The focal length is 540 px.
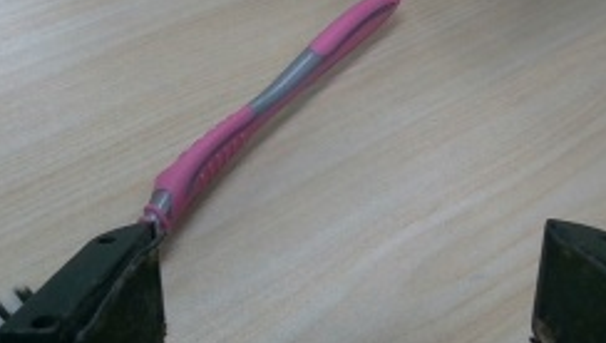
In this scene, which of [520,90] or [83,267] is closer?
[83,267]

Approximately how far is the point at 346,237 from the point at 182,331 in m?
0.051

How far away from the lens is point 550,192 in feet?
0.533

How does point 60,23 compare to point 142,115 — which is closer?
point 142,115

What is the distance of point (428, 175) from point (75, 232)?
0.103m

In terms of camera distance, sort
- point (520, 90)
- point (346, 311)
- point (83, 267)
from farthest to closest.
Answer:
point (520, 90) → point (346, 311) → point (83, 267)

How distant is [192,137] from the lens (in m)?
0.168

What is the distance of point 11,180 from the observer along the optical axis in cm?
15.6

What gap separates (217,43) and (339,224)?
82 mm

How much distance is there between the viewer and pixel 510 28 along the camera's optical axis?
204mm

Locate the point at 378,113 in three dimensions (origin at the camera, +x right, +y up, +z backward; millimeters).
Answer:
(25, 19, -177)

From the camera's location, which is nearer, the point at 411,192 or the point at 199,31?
the point at 411,192

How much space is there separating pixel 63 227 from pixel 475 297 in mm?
114

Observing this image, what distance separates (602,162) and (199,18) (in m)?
0.145

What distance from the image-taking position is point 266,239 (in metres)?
0.149

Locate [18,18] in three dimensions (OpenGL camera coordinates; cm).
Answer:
(-10.0, 5.4, -19.5)

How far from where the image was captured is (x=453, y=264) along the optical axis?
0.147 meters

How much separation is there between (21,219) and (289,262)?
75mm

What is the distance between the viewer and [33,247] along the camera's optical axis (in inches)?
5.67

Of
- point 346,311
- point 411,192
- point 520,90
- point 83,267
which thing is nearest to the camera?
point 83,267

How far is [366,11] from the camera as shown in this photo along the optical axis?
19.3 cm

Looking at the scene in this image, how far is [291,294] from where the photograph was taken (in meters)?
0.140

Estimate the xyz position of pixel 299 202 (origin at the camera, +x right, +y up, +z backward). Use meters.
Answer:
(-0.001, -0.009, -0.156)
